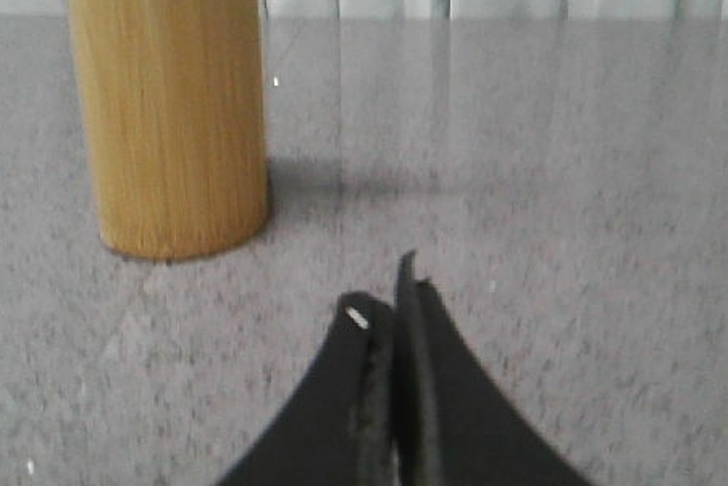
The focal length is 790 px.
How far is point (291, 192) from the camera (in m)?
0.422
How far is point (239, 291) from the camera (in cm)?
33.5
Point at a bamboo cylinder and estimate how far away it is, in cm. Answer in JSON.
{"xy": [163, 13], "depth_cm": 31.8}
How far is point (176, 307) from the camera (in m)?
0.325
